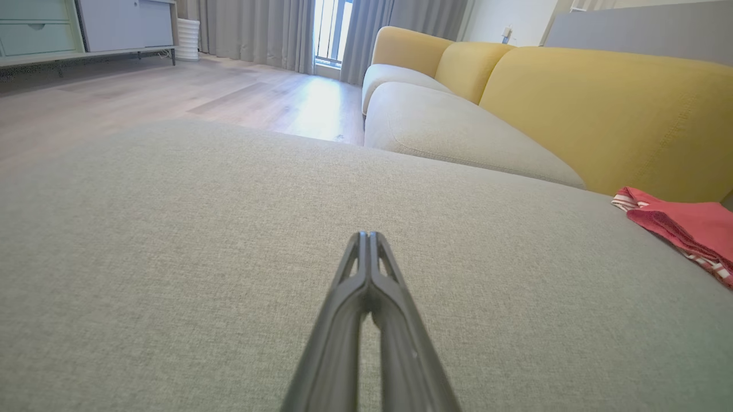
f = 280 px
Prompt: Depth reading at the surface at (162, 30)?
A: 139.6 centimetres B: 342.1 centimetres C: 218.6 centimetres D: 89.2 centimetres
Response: C

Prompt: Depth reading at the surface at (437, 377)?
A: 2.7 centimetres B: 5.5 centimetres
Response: B

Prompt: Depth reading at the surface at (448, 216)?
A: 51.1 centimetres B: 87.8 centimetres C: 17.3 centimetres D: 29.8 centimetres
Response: D

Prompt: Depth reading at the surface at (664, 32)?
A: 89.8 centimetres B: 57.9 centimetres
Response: A

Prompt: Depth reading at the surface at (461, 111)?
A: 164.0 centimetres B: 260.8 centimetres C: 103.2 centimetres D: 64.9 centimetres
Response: C

